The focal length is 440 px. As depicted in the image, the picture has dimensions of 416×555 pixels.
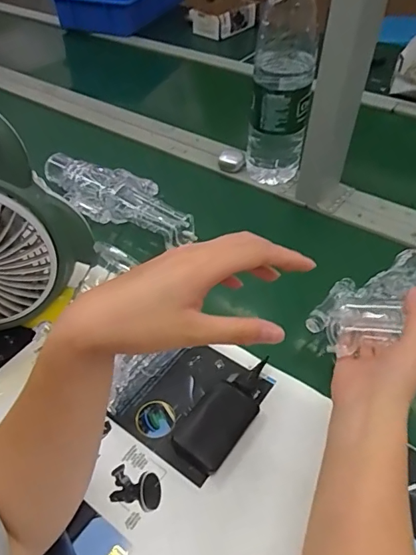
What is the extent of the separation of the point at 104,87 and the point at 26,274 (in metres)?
1.33

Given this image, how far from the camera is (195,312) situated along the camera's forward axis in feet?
0.87

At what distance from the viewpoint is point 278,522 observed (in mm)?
380

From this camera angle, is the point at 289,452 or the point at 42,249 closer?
the point at 289,452

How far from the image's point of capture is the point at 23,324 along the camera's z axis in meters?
0.53

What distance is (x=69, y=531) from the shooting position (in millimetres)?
389

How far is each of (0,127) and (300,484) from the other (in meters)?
0.42

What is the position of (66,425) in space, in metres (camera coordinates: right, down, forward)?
(-0.109, 0.114, 0.327)

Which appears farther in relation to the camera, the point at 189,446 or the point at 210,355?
the point at 210,355

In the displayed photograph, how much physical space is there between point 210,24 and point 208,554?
4.062ft

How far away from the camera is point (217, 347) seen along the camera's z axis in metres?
0.53

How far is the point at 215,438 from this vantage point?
1.472 ft

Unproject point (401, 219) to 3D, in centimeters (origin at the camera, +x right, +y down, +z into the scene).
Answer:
(29.5, -8.6, 72.2)

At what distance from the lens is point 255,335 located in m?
0.28

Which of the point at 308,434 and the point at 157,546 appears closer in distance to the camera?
the point at 157,546

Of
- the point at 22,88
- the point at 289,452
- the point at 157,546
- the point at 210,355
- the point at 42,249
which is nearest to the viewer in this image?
the point at 157,546

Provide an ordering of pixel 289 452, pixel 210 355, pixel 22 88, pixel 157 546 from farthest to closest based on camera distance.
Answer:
pixel 22 88 → pixel 210 355 → pixel 289 452 → pixel 157 546

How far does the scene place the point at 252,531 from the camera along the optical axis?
380 millimetres

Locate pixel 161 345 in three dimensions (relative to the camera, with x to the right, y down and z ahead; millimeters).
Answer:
(-29, 43, 270)

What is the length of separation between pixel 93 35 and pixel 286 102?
941 millimetres

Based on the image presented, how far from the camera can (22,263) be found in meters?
0.48

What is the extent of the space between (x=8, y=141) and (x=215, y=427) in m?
0.34

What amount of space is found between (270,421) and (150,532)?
15.8cm
